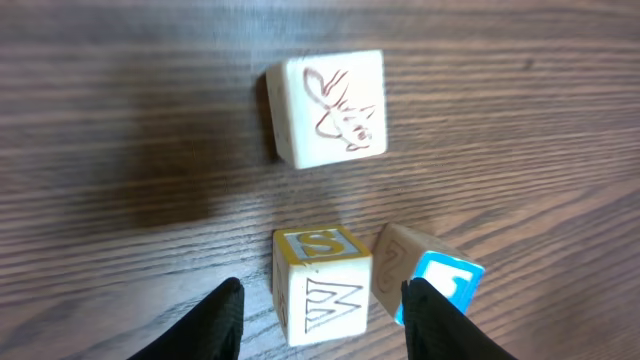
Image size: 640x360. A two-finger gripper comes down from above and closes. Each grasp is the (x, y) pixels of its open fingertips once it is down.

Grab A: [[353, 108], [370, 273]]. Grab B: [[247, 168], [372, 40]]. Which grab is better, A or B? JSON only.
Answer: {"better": "B", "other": "finger_hits_object"}

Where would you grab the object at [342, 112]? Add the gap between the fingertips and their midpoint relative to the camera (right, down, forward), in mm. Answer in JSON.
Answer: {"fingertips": [[210, 109], [402, 112]], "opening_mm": 70, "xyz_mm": [-2, -24, 114]}

